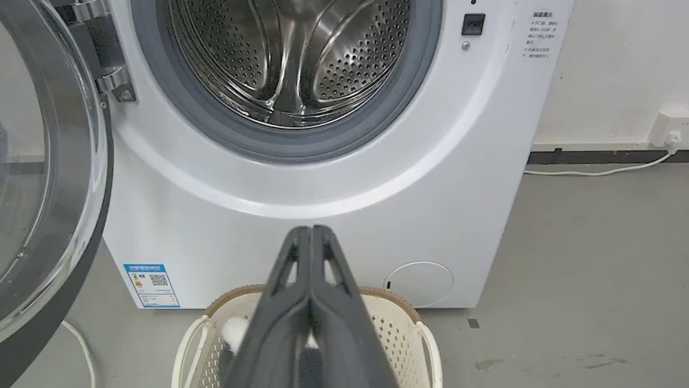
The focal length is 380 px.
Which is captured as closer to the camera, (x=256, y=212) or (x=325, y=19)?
(x=256, y=212)

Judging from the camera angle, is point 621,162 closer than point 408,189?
No

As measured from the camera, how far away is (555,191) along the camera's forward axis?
101.5 centimetres

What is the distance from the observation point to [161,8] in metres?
0.409

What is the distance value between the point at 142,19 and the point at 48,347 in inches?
23.14

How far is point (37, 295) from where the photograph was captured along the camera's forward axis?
258mm

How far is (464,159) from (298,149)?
21.4 cm

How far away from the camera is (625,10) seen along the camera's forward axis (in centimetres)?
90.7

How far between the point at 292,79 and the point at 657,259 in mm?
846

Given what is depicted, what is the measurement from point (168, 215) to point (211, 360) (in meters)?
0.213

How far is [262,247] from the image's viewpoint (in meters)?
0.563

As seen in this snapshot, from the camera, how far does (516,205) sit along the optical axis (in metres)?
0.961

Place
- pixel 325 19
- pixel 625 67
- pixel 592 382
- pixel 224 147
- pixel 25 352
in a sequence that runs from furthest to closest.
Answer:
pixel 625 67, pixel 325 19, pixel 592 382, pixel 224 147, pixel 25 352

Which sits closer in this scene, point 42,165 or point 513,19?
point 42,165

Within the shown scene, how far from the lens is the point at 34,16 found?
0.239m

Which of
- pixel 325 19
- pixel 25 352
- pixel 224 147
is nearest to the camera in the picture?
pixel 25 352

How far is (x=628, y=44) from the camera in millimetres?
949

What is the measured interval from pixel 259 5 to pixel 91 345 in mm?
692

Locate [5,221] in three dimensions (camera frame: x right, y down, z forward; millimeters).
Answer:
(-303, 24, 307)

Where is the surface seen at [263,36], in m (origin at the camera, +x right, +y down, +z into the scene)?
(-0.159, -0.301, 0.729)

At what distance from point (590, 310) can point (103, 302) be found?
926mm

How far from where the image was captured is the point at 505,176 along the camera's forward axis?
1.666 ft

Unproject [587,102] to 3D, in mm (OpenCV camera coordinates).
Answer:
(635, -238, 1029)
